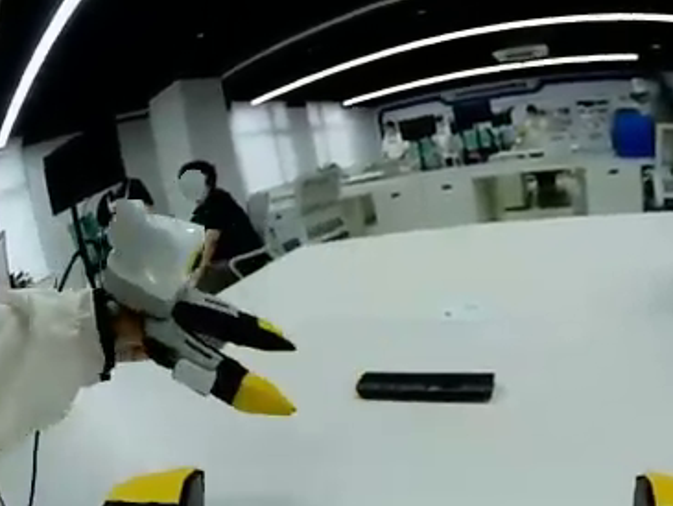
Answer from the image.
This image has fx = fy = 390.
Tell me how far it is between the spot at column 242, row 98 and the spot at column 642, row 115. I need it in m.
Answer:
4.21 m.
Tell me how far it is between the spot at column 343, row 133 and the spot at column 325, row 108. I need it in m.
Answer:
0.44 m.
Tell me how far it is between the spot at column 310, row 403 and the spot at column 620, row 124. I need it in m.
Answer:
2.92 m.
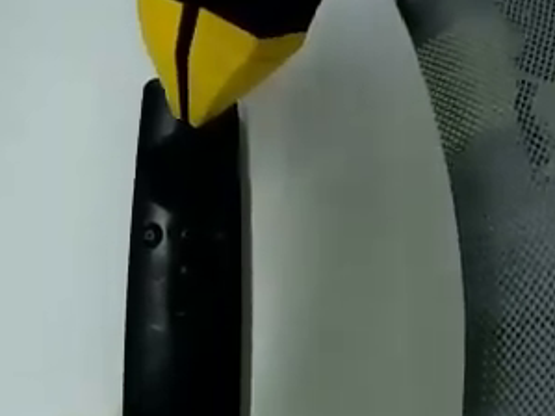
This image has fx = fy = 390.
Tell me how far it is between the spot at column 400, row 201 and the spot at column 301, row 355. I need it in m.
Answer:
0.08 m.
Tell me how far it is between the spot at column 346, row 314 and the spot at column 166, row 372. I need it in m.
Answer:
0.07 m.
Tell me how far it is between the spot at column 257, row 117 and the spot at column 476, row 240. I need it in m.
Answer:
0.13 m.
